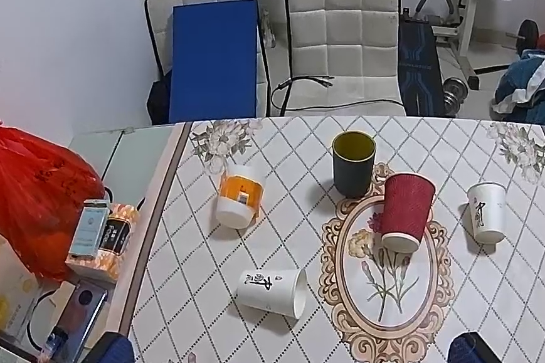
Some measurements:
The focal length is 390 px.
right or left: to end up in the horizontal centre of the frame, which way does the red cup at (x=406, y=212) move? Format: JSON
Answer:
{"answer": "left"}
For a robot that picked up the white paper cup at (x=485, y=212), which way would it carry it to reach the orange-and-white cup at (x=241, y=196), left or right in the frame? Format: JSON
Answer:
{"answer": "left"}
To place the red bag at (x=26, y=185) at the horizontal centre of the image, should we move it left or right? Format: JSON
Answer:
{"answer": "right"}
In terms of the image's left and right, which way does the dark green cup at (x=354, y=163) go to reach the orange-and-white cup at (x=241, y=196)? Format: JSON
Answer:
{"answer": "left"}
